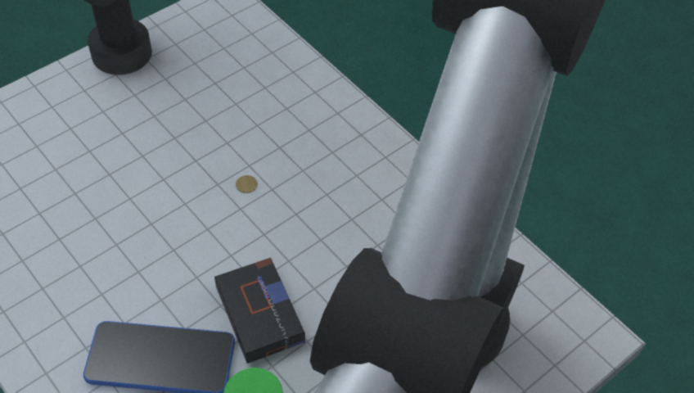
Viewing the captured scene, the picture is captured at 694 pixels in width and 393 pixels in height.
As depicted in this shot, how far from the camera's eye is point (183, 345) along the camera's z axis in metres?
0.94

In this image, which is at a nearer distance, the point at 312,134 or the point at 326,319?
the point at 326,319

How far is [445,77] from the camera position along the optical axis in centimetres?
53.4

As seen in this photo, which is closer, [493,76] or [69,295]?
[493,76]

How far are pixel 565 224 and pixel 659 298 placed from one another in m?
0.24

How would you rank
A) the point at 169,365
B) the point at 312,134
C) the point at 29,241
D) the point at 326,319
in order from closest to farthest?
the point at 326,319 → the point at 169,365 → the point at 29,241 → the point at 312,134

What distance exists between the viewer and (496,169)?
20.23 inches

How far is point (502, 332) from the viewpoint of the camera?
93.1 cm

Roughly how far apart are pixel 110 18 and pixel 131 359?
1.415 feet

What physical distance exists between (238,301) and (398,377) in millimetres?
483

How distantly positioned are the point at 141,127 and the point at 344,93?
258mm

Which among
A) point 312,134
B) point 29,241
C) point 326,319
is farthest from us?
point 312,134

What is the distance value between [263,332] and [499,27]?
510 millimetres

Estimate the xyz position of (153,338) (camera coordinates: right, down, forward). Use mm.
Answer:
(-199, 146, 946)

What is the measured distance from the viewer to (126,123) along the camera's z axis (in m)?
1.13

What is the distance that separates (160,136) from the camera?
112.0 cm

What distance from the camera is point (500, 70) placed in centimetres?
51.5

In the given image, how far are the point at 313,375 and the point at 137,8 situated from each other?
1.60 metres

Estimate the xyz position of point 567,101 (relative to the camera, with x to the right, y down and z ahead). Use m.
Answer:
(0.519, -0.222, 2.165)

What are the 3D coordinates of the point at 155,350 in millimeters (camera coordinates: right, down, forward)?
(-195, 157, 937)

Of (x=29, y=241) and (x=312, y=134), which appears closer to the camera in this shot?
(x=29, y=241)

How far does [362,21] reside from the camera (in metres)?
2.31

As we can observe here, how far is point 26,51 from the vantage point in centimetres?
221.1
